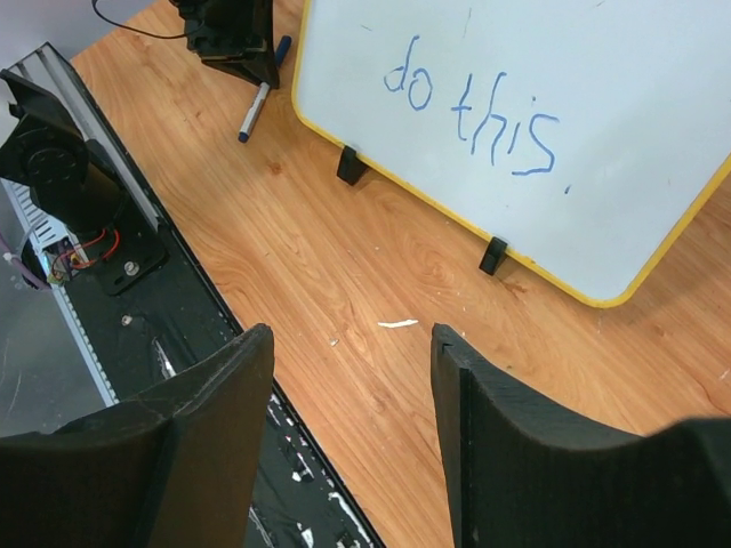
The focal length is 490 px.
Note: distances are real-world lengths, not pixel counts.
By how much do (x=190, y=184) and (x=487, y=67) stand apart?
32.4 centimetres

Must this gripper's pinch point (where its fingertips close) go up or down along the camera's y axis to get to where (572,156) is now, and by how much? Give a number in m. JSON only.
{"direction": "up", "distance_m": 0.098}

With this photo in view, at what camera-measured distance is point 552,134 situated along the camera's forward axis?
332 millimetres

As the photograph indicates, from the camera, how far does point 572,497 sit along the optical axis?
0.051m

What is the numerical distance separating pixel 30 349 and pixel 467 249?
16.87 inches

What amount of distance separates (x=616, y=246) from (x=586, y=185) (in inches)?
1.82

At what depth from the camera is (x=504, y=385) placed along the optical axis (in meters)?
0.096

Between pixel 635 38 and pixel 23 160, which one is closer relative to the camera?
pixel 635 38

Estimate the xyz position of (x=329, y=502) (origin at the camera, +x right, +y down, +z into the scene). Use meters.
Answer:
(-0.027, 0.174, 0.372)

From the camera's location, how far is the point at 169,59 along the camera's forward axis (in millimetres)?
594

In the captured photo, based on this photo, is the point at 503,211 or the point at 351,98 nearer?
the point at 503,211

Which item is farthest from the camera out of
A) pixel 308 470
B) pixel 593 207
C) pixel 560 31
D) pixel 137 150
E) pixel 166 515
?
pixel 137 150

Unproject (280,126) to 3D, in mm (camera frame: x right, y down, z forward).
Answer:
(-90, -157, 519)

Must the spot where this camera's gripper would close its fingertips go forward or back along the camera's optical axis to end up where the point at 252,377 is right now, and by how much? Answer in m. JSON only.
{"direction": "back", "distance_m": 0.030}

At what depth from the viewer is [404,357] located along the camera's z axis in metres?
0.401

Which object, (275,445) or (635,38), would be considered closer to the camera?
(635,38)

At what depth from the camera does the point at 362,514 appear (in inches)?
14.38

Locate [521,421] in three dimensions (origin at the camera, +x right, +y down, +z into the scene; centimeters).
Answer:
(2.4, 2.3, 7.6)

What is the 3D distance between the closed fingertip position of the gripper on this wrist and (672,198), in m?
0.255

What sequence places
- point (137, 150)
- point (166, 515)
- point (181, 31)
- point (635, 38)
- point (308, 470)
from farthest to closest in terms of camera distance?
point (181, 31), point (137, 150), point (308, 470), point (635, 38), point (166, 515)

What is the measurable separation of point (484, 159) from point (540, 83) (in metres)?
0.067

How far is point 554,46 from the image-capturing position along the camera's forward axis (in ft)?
1.018

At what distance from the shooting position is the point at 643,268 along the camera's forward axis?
1.071 ft

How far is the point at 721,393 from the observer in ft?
1.134

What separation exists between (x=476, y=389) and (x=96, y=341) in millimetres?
461

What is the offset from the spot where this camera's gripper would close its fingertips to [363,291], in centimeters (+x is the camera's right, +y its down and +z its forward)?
(0.3, -0.3, 28.1)

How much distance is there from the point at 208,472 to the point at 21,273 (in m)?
0.539
